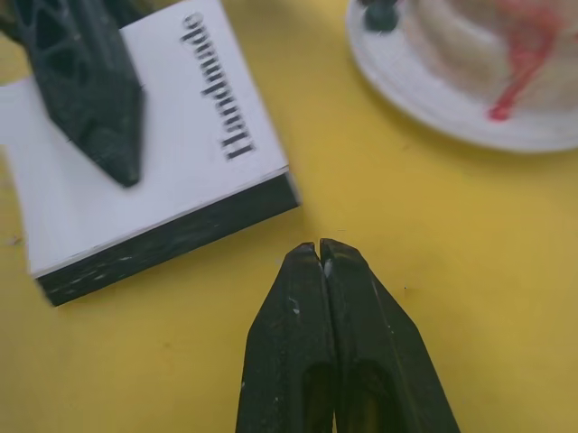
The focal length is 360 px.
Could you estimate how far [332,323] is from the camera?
6.8 cm

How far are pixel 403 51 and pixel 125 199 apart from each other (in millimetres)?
112

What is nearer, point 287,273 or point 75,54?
point 287,273

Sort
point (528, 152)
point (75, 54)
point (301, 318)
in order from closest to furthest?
point (301, 318) < point (75, 54) < point (528, 152)

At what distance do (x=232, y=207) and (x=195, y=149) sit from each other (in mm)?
21

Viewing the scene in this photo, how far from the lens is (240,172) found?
10.2 cm

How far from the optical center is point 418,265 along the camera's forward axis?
0.114 m

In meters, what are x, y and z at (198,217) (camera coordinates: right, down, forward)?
(-0.026, 0.001, 0.104)

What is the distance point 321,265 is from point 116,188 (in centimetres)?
6.7

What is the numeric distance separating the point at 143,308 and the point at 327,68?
0.386 ft

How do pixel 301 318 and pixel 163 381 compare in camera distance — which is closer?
pixel 301 318

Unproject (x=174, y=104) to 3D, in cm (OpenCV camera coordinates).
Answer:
(-3.5, -3.5, 10.9)

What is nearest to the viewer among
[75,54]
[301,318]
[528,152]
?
[301,318]

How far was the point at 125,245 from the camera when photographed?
0.341 ft

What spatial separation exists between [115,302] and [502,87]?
14.5 cm

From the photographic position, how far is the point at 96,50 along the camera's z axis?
0.328ft

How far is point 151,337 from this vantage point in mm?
105

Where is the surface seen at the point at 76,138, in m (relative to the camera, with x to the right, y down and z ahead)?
(-0.062, -0.023, 0.102)

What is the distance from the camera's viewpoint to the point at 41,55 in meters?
0.100

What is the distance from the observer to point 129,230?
10.2 centimetres

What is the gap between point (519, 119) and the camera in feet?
0.393

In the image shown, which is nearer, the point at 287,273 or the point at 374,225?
the point at 287,273
